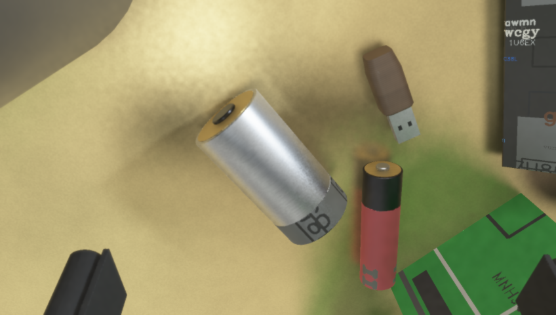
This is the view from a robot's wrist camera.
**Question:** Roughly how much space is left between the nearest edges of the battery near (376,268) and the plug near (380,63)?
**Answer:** 0.4 in

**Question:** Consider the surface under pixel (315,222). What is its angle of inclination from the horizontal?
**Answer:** 6 deg

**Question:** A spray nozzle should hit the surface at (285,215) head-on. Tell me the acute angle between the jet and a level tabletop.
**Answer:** 69 deg

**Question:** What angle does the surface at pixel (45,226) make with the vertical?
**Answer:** 90 deg

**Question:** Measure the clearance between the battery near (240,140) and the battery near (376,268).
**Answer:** 0.3 in

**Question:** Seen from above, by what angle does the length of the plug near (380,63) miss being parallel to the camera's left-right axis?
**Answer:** 66 deg

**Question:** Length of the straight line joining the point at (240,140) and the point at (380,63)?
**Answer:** 2.0 in

